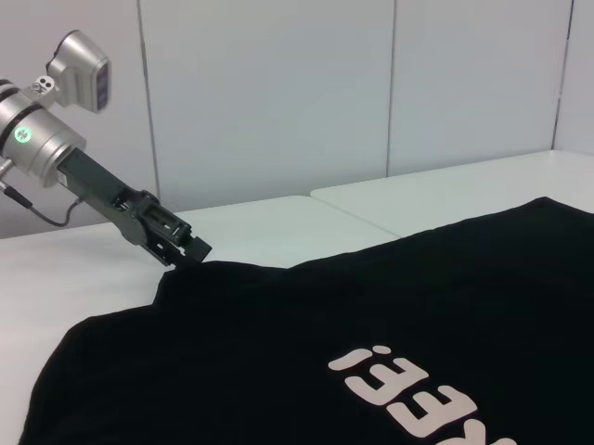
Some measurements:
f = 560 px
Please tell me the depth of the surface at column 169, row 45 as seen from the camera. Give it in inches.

30.7 inches

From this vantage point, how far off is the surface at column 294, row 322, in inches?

18.5 inches

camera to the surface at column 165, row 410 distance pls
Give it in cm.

36.2 centimetres

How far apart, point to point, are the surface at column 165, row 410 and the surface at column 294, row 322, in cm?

14.0 centimetres

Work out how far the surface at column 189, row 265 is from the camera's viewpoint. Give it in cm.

55.8 centimetres

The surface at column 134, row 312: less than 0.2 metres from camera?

no

